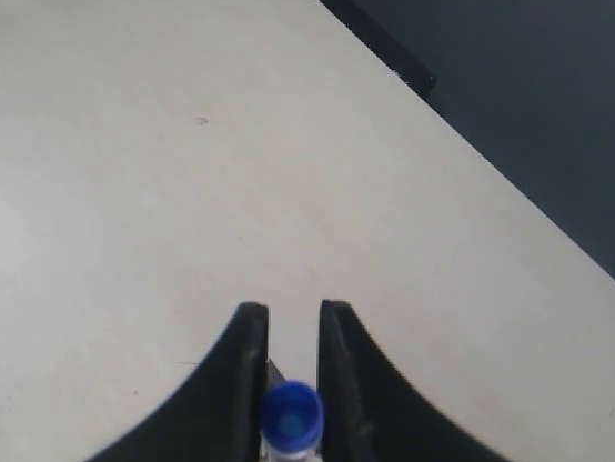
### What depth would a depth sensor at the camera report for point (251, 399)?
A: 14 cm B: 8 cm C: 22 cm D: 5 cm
B

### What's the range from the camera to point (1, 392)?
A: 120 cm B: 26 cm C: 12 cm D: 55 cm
B

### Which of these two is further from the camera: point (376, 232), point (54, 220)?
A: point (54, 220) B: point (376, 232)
B

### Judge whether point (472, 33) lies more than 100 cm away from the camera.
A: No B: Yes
A

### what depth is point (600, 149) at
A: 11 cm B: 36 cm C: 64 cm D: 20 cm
C

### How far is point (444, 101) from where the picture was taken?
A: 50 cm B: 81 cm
B

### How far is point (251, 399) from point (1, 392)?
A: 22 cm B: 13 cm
A

